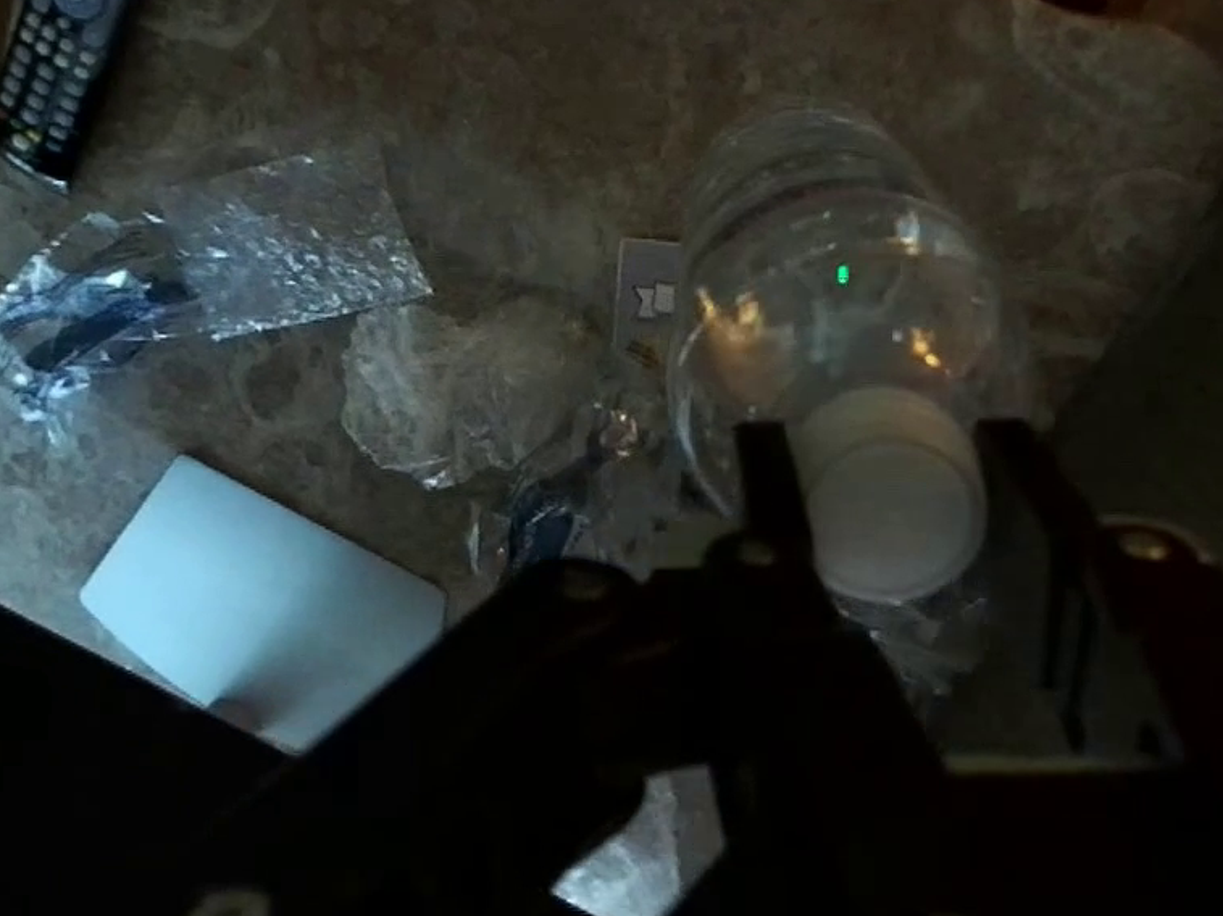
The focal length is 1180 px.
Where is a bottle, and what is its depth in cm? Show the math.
Position in the image: (836, 294)
Edge pixels: (675, 341), (994, 367)
Apparent span = √((994 − 675)² + (367 − 341)²) = 320 px
Physical span ≈ 5.8 cm
Distance = focal length × physical span ÷ apparent span = 1180 × 5.8 ÷ 320 = 21.4 cm
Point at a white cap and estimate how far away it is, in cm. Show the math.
Position in the image: (880, 447)
Edge pixels: (871, 387), (914, 598)
Apparent span = √((914 − 871)² + (598 − 387)²) = 215 px
Physical span ≈ 3.0 cm
Distance = focal length × physical span ÷ apparent span = 1180 × 3.0 ÷ 215 = 16.5 cm
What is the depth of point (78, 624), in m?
0.733
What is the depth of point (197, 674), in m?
0.719
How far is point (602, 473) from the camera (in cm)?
55.5
